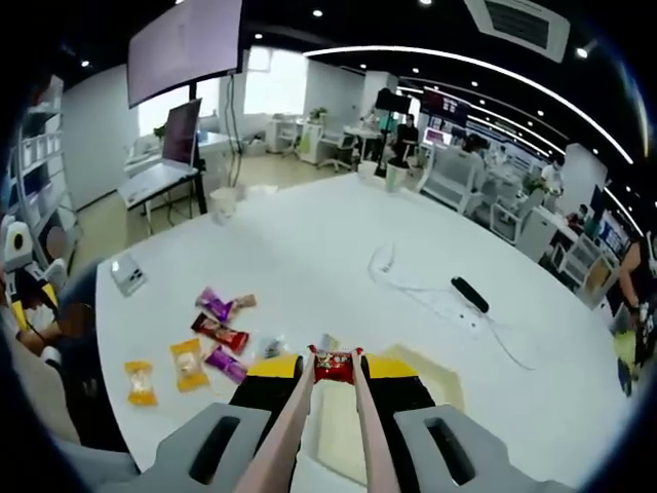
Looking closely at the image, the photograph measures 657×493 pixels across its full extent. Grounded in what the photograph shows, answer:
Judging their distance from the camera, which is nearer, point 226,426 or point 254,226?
point 226,426

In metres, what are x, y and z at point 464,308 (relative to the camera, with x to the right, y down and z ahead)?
(0.280, 0.115, 0.391)

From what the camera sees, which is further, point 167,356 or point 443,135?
point 443,135

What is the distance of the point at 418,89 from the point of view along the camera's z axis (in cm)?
456.1

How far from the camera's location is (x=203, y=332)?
0.913 ft

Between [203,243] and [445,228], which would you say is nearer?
[203,243]

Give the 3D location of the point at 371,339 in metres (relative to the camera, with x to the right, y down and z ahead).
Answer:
(0.062, 0.135, 0.324)

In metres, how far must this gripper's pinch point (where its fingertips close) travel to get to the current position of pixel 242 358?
0.22

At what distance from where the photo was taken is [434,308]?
0.39 metres

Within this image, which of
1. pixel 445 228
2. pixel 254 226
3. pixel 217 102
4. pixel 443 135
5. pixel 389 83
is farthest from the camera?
pixel 389 83

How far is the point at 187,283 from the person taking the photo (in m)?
0.35

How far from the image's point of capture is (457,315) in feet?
1.23

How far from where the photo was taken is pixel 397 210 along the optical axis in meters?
0.73

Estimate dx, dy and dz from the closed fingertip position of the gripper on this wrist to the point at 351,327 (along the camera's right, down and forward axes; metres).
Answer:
(0.020, 0.063, 0.212)

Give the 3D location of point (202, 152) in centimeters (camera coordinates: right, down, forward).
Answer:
(-117.0, -92.1, 155.2)

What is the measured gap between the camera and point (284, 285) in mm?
394

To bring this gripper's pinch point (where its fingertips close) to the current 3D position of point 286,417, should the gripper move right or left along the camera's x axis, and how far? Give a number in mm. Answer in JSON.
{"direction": "left", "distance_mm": 25}

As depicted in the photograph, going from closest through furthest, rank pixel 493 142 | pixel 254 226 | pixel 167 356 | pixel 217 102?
1. pixel 167 356
2. pixel 254 226
3. pixel 217 102
4. pixel 493 142

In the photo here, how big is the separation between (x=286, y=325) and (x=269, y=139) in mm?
4667

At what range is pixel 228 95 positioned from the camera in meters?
3.12

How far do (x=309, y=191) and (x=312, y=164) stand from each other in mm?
3290

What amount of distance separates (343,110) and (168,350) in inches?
250.45

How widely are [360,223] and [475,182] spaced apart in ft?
5.14

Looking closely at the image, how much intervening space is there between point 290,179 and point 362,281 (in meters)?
2.90

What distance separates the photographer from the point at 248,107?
3645 millimetres

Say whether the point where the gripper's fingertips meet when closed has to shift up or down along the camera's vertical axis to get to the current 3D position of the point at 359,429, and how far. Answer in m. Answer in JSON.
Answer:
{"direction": "down", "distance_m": 0.164}

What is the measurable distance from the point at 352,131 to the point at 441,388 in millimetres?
3668
